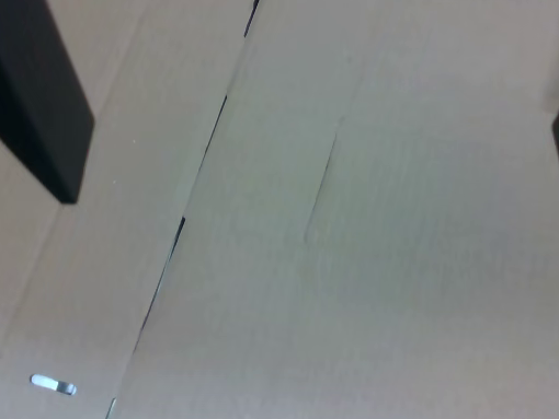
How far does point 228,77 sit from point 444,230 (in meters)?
0.162

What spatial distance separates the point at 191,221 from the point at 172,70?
104 mm

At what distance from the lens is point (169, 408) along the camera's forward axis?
0.348 meters

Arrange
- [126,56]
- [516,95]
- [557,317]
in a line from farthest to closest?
[126,56] > [516,95] > [557,317]

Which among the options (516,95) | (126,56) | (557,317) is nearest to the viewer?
(557,317)

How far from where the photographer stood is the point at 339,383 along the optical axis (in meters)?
0.338

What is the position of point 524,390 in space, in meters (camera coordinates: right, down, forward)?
(0.117, 0.086, 0.323)

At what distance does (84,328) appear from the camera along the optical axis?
0.372m

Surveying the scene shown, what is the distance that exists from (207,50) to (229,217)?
11.5 centimetres

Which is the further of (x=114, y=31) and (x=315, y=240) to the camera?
(x=114, y=31)

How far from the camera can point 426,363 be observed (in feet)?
1.098

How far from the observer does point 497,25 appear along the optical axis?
40.0 cm

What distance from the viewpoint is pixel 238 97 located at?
0.410 m

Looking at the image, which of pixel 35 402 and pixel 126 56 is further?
pixel 126 56

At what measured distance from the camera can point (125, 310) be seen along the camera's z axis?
14.63 inches

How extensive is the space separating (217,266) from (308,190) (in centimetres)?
6.6

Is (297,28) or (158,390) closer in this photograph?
(158,390)

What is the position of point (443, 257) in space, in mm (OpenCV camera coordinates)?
(86, 25, 353)

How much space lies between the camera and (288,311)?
0.356 m

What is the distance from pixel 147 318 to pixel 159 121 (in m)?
0.121

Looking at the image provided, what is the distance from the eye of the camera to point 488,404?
0.323 meters

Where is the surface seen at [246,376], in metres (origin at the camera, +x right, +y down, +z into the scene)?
(-0.017, 0.085, 0.347)

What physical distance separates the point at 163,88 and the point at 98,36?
0.063 meters
